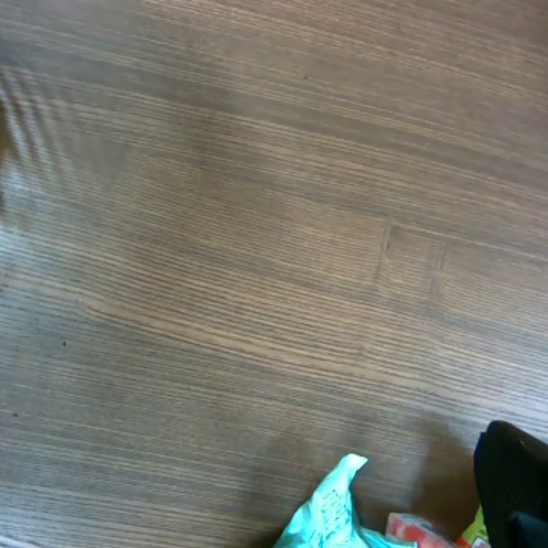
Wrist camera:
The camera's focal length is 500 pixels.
Input: Which way, up or down in the wrist camera picture, should the jaws move so they point straight at the pale green packet at x=324, y=524? Tell me briefly.
Output: Go down to aim at the pale green packet at x=324, y=524.
Input: In which direction and by how much should the end effector translate sideways to align with the pale green packet at x=324, y=524? In cm, please. Tell me briefly.
Output: Estimate: 4.7 cm to the right.
Input: camera to the pale green packet at x=324, y=524 distance pls
In cm, please. Tell me briefly.
Output: Around 25.1 cm.
